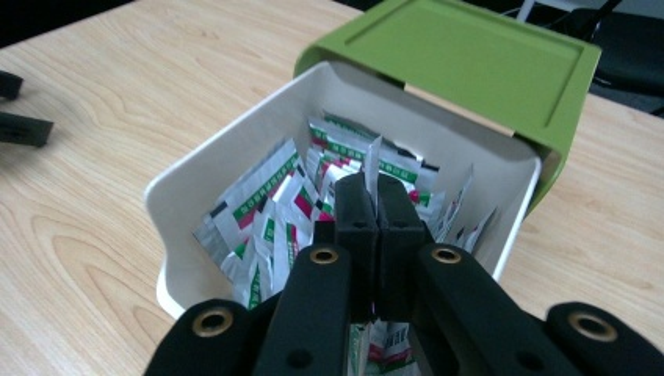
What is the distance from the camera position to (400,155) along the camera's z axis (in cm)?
19.3

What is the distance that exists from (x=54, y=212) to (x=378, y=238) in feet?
0.936

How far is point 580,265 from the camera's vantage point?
0.261 meters

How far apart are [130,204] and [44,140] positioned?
10.8 cm

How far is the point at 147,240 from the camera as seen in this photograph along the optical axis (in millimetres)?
249

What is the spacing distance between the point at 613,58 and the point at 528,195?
37.62 inches

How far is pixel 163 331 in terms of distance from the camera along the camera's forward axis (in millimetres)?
211

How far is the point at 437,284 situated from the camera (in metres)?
0.064

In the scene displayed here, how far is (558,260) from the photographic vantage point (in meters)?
0.263

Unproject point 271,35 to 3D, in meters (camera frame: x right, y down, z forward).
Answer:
(-0.079, -0.200, 0.446)

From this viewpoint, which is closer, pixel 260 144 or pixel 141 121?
pixel 260 144

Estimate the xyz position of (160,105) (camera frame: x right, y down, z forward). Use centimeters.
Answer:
(-17.3, -8.3, 34.4)

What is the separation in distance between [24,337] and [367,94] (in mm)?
251

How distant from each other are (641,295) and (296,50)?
40.8cm

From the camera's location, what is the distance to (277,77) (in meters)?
0.387

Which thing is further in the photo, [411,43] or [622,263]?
[622,263]

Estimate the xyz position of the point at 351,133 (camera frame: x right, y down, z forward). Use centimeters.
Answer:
(1.2, -3.2, 20.3)

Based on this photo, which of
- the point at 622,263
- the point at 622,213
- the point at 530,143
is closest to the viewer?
the point at 530,143

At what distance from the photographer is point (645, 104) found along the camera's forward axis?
1165mm

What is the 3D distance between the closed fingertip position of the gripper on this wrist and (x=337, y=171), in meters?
0.085

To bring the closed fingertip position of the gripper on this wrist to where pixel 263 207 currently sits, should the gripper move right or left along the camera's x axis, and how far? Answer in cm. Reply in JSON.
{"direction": "left", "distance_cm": 4.5}

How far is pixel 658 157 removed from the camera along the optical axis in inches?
13.67

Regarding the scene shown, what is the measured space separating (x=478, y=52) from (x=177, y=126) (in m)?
0.267

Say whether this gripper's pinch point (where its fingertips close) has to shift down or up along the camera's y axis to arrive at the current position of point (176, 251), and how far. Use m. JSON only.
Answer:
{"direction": "down", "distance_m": 0.025}

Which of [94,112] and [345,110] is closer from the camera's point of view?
[345,110]

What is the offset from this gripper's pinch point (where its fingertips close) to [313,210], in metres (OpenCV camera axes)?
(-0.019, 0.007, 0.087)

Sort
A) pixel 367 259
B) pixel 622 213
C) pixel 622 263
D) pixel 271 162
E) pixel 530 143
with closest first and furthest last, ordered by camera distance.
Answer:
pixel 367 259 → pixel 530 143 → pixel 271 162 → pixel 622 263 → pixel 622 213
